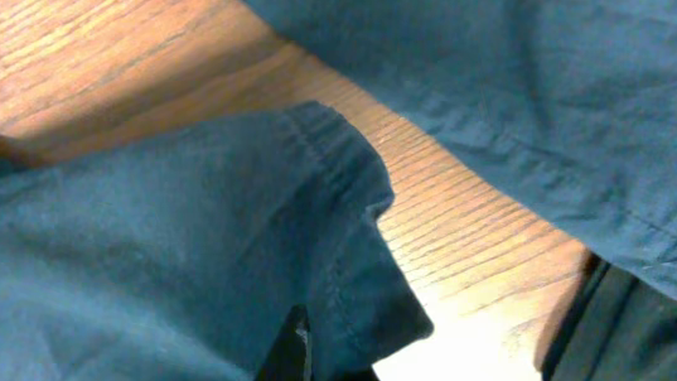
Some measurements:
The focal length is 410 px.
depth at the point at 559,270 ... 23 centimetres
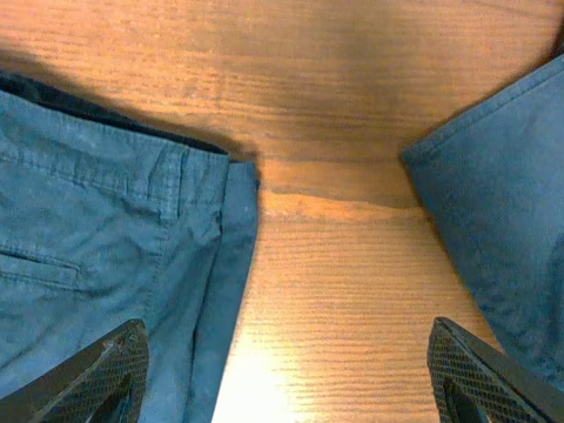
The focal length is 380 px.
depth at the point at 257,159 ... 29 centimetres
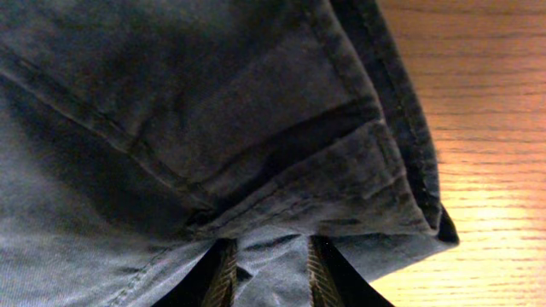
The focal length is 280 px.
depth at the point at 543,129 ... 9 centimetres
